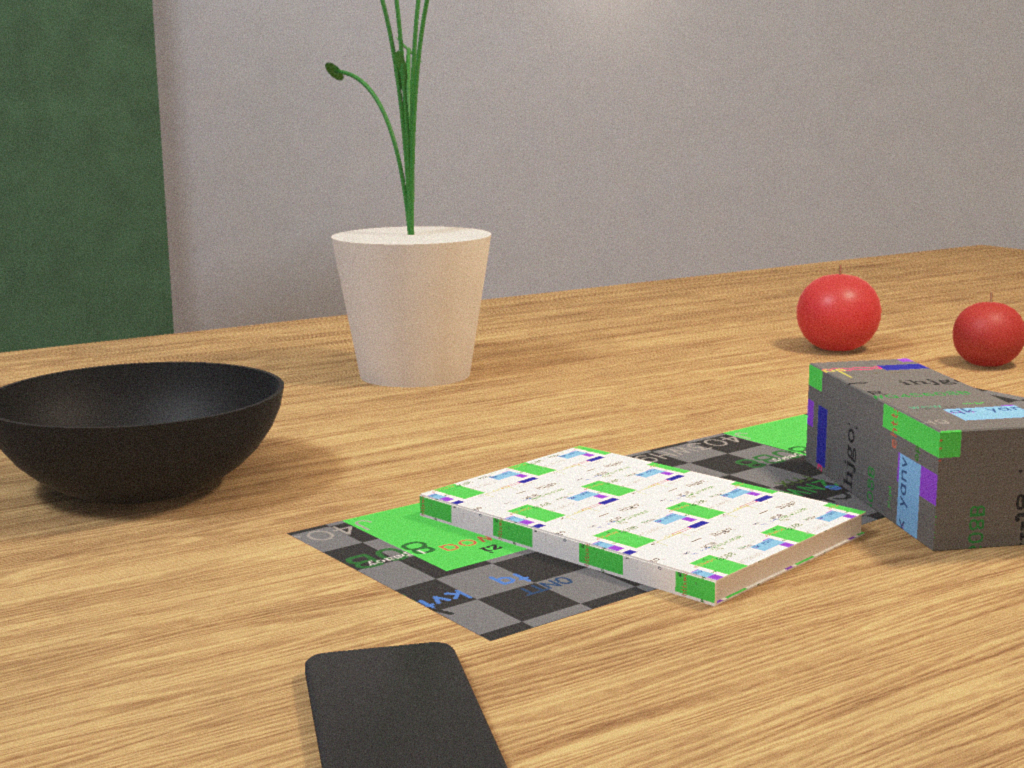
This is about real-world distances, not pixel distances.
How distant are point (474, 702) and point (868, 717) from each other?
0.169 meters

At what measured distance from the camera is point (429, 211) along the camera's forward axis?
3689mm

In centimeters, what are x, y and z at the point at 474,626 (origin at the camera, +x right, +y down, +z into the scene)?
(-1.9, 12.2, 68.3)

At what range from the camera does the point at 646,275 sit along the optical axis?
147.26 inches

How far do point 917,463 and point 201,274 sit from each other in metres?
3.130

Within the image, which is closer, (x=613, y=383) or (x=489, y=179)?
(x=613, y=383)

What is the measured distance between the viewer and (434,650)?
0.635m

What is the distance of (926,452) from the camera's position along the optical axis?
784mm

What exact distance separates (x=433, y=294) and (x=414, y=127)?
15.3cm

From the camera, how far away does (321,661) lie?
624 mm

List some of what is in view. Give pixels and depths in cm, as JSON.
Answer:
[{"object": "book", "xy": [646, 521], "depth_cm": 79.7}, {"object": "box", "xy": [920, 450], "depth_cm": 79.2}]

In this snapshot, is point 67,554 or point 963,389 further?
point 963,389

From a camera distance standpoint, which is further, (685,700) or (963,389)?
(963,389)

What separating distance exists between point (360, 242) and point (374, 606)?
0.533 m

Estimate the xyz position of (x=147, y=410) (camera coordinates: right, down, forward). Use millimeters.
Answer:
(-268, 19, 1002)

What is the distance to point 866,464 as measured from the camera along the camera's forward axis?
867 millimetres

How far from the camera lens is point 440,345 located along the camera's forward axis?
120.8 centimetres

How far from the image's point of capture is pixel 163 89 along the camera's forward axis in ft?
11.822
